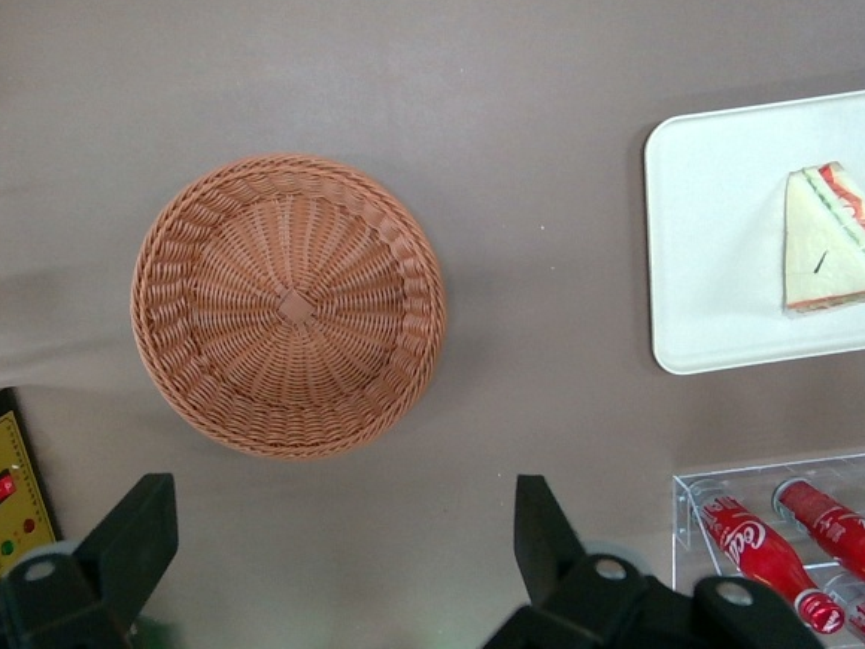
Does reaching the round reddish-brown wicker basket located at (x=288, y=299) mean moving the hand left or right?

left

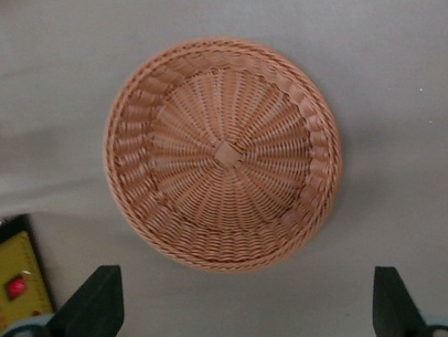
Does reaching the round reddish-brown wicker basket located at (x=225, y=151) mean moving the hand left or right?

left

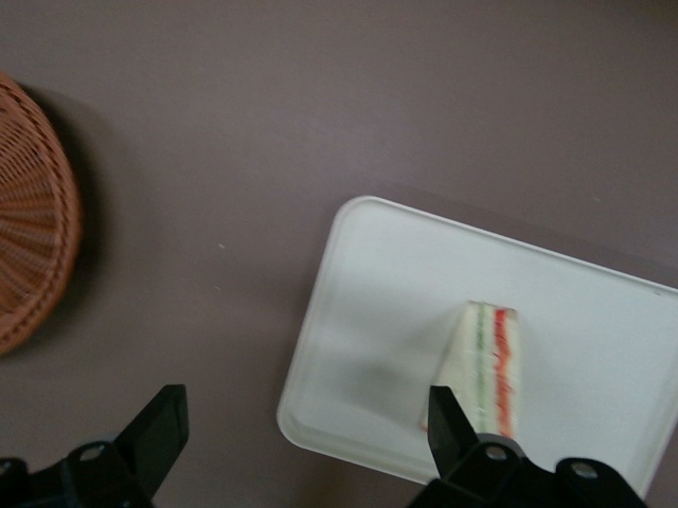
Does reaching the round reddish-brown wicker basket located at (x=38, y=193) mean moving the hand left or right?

left

